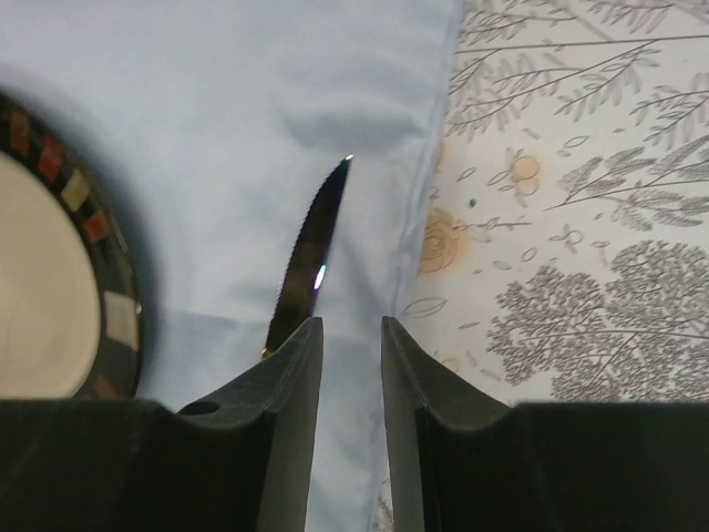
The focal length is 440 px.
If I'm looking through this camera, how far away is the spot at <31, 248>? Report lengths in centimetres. 22.7 cm
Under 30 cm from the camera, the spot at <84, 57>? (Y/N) Y
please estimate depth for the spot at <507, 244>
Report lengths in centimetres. 19.2 cm
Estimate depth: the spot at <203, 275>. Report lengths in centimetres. 22.1 cm
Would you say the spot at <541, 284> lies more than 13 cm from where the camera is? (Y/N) Y
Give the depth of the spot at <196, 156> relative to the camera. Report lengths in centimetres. 20.9 cm
